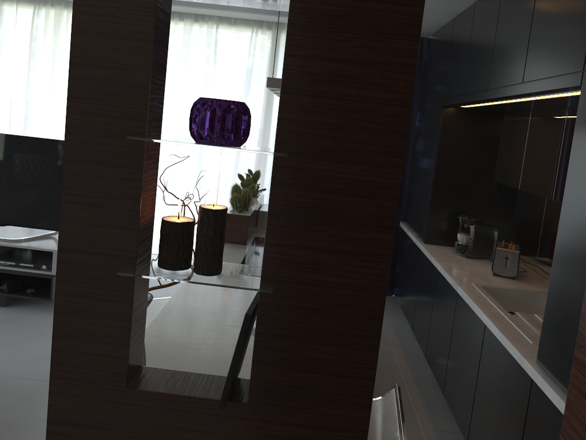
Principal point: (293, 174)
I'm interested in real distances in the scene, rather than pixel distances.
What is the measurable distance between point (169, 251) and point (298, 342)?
0.35m

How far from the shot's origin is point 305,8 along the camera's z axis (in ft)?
3.41

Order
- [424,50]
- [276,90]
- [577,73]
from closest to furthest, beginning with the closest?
[577,73] → [276,90] → [424,50]

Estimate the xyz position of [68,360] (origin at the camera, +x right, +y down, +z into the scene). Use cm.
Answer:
(-50, 42, 113)

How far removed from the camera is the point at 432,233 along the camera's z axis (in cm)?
406

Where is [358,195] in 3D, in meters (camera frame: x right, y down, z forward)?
(0.14, 0.04, 1.07)

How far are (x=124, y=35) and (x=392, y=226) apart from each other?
2.27ft

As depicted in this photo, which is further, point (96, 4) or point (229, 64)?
point (229, 64)

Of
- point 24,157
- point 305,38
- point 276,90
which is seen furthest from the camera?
point 24,157

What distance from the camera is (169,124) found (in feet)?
16.8

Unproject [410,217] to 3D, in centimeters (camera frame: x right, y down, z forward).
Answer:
(109, 40, 470)

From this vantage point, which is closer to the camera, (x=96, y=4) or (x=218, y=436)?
(x=96, y=4)

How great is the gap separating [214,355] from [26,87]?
435 centimetres

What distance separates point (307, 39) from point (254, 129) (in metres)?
4.07

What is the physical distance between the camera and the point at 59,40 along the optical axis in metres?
5.09

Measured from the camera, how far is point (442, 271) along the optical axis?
337cm

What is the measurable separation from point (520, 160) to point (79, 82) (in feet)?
10.5

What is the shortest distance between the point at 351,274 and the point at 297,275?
4.6 inches

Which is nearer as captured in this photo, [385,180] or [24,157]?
[385,180]

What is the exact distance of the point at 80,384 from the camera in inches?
44.8

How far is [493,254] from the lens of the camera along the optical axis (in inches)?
137

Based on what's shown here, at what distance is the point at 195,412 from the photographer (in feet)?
3.72

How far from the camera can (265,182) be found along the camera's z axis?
16.9 feet
